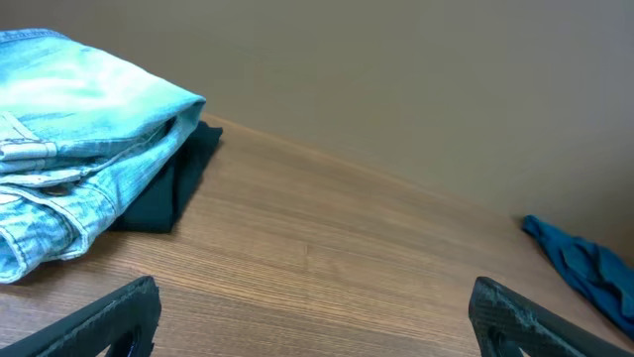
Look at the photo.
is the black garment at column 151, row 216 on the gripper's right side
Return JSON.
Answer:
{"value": false}
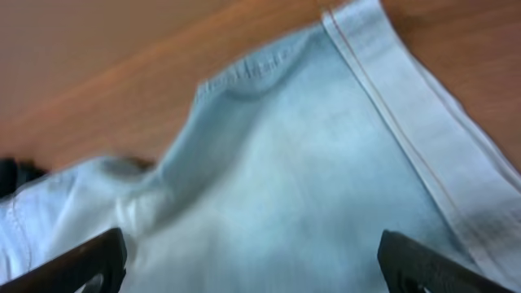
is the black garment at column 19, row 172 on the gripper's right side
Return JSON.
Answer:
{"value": false}
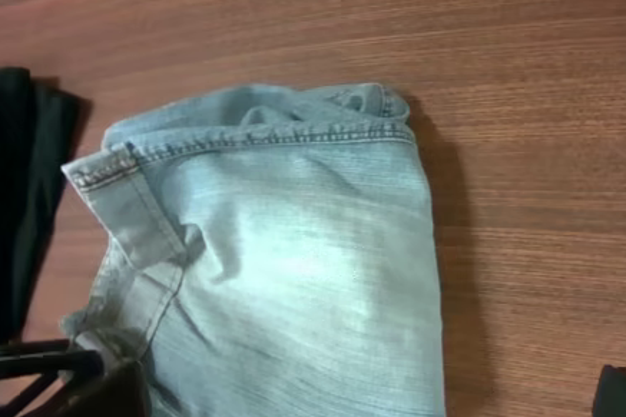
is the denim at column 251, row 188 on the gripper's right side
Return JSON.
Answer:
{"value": false}
